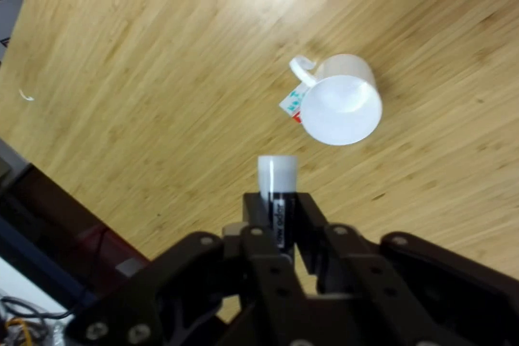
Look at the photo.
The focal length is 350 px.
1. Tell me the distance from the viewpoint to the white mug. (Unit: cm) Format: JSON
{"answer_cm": 33.6}
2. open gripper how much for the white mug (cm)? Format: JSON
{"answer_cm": 6.8}
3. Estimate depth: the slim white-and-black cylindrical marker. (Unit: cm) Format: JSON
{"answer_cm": 15.8}
